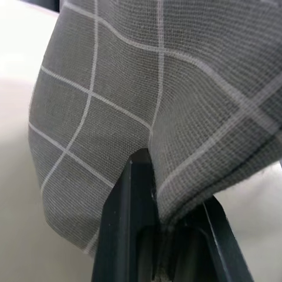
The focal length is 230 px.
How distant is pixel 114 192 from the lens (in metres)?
0.06

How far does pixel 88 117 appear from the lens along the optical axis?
0.10m

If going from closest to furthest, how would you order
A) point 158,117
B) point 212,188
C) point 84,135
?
point 212,188 → point 158,117 → point 84,135

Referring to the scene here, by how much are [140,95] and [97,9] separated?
0.133 feet

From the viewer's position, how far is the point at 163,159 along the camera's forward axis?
65 mm

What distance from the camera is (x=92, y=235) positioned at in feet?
0.30

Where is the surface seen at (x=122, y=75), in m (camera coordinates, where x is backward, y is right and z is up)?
(-0.091, -0.007, 0.026)

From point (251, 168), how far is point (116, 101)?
59mm

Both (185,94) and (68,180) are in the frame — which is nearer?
(185,94)

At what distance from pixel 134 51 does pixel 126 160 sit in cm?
4.2

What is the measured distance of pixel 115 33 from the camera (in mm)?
87

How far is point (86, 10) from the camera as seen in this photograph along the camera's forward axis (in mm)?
98

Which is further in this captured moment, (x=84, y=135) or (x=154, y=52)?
(x=84, y=135)

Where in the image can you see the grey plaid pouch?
(185, 106)

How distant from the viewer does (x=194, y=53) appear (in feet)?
0.21

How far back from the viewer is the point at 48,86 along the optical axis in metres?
0.12

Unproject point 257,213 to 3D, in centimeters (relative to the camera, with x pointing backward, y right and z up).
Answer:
(-18.3, 9.2, -5.8)

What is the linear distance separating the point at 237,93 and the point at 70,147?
0.08 metres
